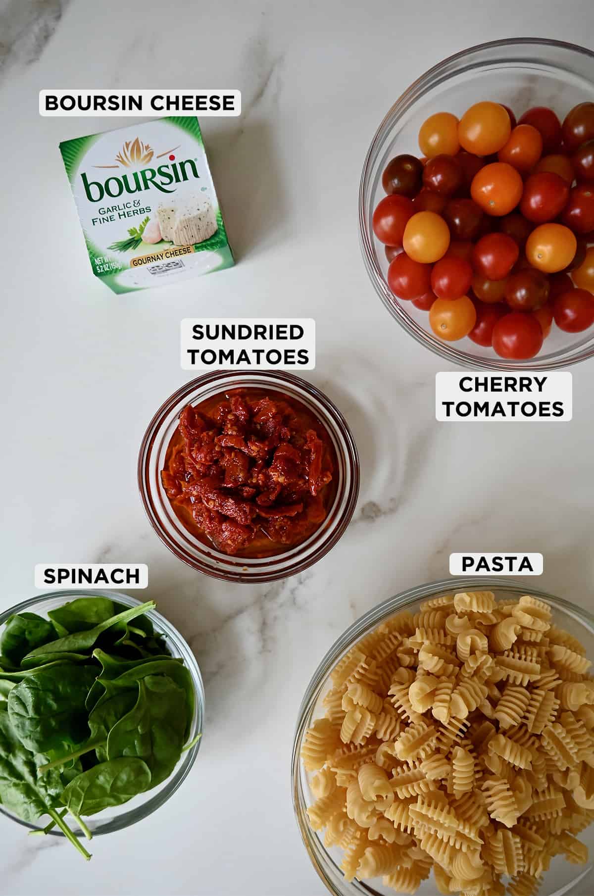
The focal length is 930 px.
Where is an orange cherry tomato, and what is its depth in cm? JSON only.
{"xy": [484, 128], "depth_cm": 49.4}
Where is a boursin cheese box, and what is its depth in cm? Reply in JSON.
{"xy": [148, 203], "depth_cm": 52.7}
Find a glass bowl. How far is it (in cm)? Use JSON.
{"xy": [208, 551], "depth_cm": 54.9}
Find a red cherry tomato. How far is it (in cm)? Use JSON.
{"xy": [517, 336], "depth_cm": 49.7}
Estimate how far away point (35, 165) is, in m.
0.577
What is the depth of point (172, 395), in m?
0.556
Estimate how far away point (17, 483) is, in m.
0.579
